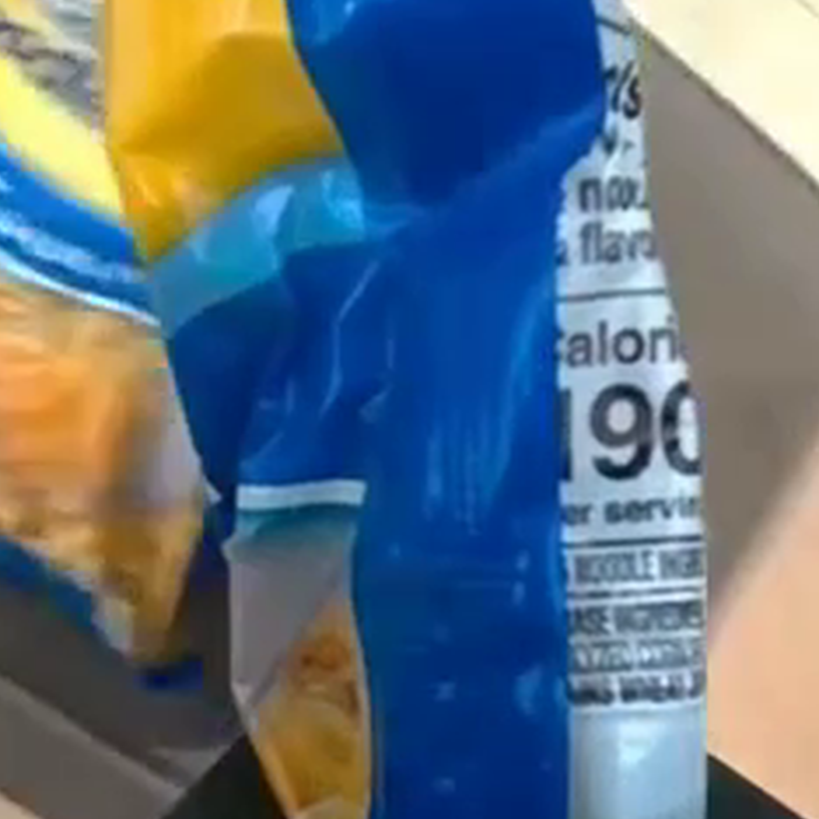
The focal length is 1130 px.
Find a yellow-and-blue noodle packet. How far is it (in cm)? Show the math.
Pixel: (372, 99)
Opposite edges: (237, 600), (703, 521)
Size in pixels = sqrt((703 - 237)**2 + (600 - 521)**2) = 473 px
Physical size ~ 3.0 cm
Distance from the camera = focal length * physical size / size in pixels = 1130 * 3.0 / 473 = 7.2 cm
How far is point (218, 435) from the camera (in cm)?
7.9
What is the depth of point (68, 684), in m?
0.217
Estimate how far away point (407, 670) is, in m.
0.068
